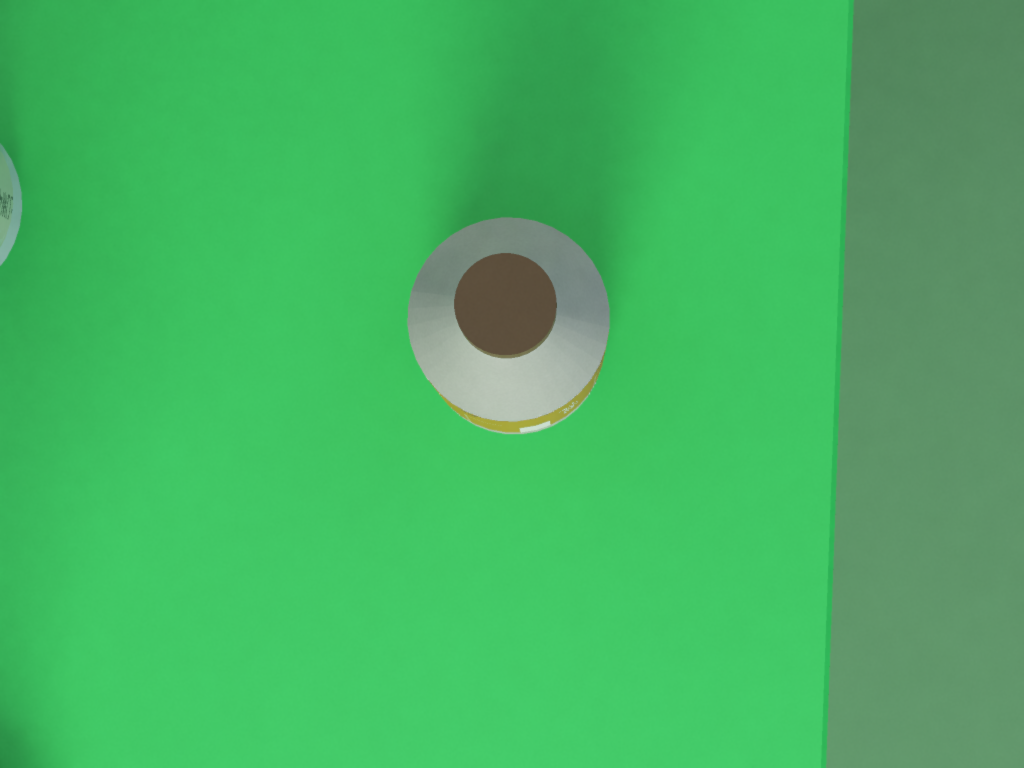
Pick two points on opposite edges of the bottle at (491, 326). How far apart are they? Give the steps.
Physical size ≈ 6.2 cm
Edge pixels: (408, 326), (609, 326)
Size in the image = 609 - 408 = 201 px
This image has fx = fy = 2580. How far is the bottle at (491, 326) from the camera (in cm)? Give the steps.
Depth = focal length × physical size / size in the image = 2580 × 6.2 / 201 = 79.6 cm
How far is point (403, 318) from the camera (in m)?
0.901
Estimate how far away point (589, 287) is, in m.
0.790
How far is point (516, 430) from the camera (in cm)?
86.9
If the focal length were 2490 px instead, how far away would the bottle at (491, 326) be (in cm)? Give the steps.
Depth = focal length × physical size / size in the image = 2490 × 6.2 / 201 = 76.8 cm
